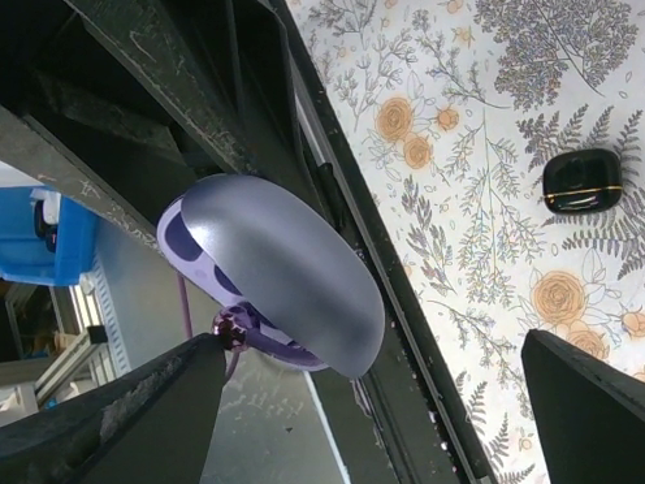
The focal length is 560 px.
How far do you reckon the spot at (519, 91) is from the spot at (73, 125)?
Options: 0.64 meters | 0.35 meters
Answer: 0.35 meters
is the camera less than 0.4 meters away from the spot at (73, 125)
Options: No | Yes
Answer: Yes
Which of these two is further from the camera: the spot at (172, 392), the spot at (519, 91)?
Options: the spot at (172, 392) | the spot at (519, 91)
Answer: the spot at (519, 91)
